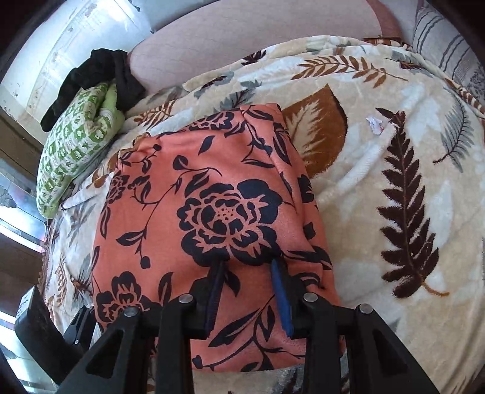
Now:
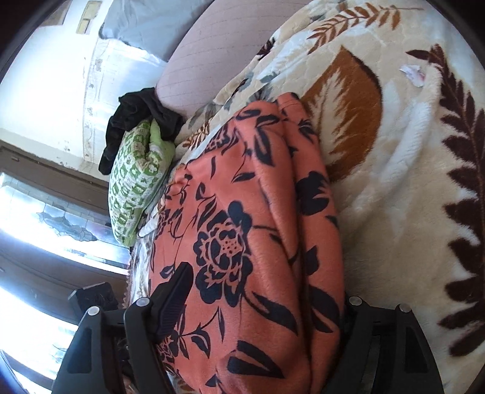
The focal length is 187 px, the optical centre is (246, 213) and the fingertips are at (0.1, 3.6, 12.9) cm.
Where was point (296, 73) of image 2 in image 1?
[281, 90]
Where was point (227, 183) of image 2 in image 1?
[235, 162]
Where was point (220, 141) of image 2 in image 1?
[217, 125]
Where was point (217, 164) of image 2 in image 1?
[215, 143]
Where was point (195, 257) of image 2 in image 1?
[178, 221]
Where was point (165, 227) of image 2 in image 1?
[124, 191]
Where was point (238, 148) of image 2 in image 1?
[243, 137]
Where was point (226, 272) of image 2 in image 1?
[225, 237]
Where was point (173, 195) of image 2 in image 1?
[133, 162]
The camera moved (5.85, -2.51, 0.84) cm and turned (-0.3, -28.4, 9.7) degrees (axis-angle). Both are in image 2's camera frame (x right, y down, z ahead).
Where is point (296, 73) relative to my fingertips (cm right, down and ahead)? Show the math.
Match in image 1: (281, 90)
Lens distortion: too large to triangulate
Depth by eye ~ 17.0 cm
Right of the camera ~ 6.0 cm
Down from the camera ~ -16.8 cm
From the fingertips = (right, down, depth) - fingertips = (6.0, -16.8, 17.0) - (0.1, 3.6, 12.9) = (5.9, -20.4, 4.1) cm
Between the fingers? no
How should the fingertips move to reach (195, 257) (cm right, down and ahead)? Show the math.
Match in image 1: (178, 221)
Lens distortion: small
With the camera's turn undone = (178, 221) rotated by (0.3, 28.4, -9.7) degrees = (275, 223)
Shift in x = 275 - 195 = 80 px
Pixels from centre = 275 - 246 = 29 px
Depth = (focal length * move right - pixels from centre * move ahead) / shift = (187 * 5.85 - 29 * 0.84) / 80 = (1093.95 - 24.36) / 80 = 1069.59 / 80 = 13.4 cm
Right of the camera ~ -3.8 cm
Down from the camera ~ 3.2 cm
From the fingertips = (right, down, depth) - fingertips = (-3.8, 3.2, 13.4) - (0.1, 3.6, 12.9) = (-3.9, -0.4, 0.5) cm
Between the fingers? maybe
